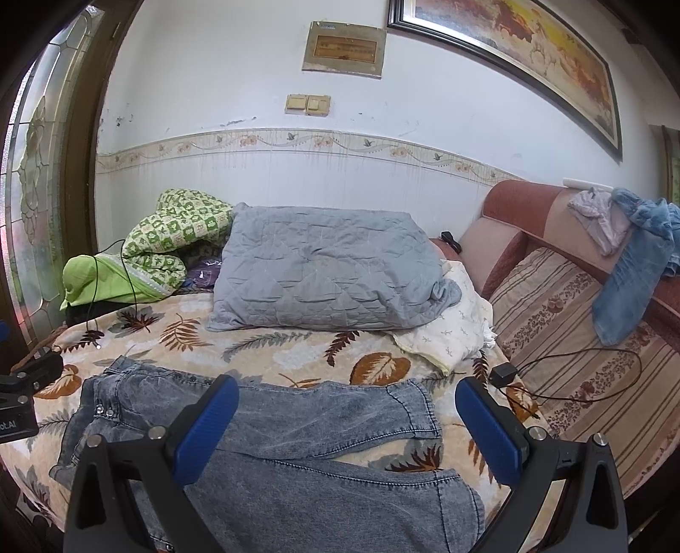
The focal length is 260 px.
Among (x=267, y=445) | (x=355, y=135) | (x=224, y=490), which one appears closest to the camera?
(x=224, y=490)

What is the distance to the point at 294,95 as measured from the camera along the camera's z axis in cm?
78.0

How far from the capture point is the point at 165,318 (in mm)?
592

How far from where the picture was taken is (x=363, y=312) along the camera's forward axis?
0.63m

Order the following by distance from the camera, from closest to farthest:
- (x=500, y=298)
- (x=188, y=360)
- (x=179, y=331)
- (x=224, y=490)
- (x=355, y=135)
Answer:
(x=224, y=490)
(x=188, y=360)
(x=179, y=331)
(x=500, y=298)
(x=355, y=135)

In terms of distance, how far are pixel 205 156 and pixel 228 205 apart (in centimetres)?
29.5

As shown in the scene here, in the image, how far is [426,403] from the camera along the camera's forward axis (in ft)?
1.40

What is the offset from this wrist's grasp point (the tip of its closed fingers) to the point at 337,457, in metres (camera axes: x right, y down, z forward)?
(-0.011, 0.190, 0.200)

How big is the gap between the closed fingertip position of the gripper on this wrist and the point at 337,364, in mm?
442

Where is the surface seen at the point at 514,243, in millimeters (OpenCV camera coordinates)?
(606, -201, 776)

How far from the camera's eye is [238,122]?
0.80 metres

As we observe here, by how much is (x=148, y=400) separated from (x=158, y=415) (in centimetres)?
3.8

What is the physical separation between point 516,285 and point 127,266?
3.767 feet

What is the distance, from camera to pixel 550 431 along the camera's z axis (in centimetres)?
36.7

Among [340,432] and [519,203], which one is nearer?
[340,432]

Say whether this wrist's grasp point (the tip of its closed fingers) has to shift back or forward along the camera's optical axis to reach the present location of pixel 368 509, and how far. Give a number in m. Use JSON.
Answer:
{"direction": "forward", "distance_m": 0.118}

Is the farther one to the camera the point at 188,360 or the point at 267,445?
the point at 188,360

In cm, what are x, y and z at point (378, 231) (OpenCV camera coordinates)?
(9.7, -19.5, 72.4)

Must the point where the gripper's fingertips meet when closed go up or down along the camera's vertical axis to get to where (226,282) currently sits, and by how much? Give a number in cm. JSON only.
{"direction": "up", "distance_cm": 8.3}

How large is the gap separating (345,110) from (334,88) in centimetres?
11.3

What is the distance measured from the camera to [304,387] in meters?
0.48

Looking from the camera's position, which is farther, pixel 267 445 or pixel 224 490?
pixel 267 445

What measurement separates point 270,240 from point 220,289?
19.1 cm

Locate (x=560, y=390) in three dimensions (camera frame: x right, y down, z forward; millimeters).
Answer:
(476, 200, 404)

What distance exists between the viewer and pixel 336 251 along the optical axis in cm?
68.0

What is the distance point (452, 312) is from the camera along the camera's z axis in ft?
2.04

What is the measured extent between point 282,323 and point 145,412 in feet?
1.30
